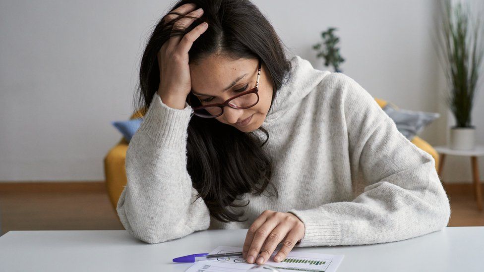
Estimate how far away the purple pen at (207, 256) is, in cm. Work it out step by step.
Opposite edges: (172, 260), (241, 251)
True size across the view ≈ 12.9 cm
Size in the image = √((241 − 172)² + (260 − 251)²) = 70 px
Focal length ≈ 490 px
Distance from the camera = focal length × true size / size in the image = 490 × 12.9 / 70 = 90.3 cm
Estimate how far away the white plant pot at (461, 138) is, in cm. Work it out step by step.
Opposite edges: (449, 138), (475, 138)
True size across the view ≈ 18.6 cm
Size in the image = 475 − 449 = 26 px
Distance from the camera = focal length × true size / size in the image = 490 × 18.6 / 26 = 350.5 cm
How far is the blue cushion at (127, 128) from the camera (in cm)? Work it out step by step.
Opposite edges: (111, 123), (141, 123)
True size across the view ≈ 19.1 cm
Size in the image = 141 − 111 = 30 px
Distance from the camera = focal length × true size / size in the image = 490 × 19.1 / 30 = 312.0 cm
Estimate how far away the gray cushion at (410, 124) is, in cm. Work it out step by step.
Opposite edges: (382, 108), (438, 118)
True size across the view ≈ 38.1 cm
Size in the image = √((438 − 382)² + (118 − 108)²) = 57 px
Distance from the camera = focal length × true size / size in the image = 490 × 38.1 / 57 = 327.5 cm
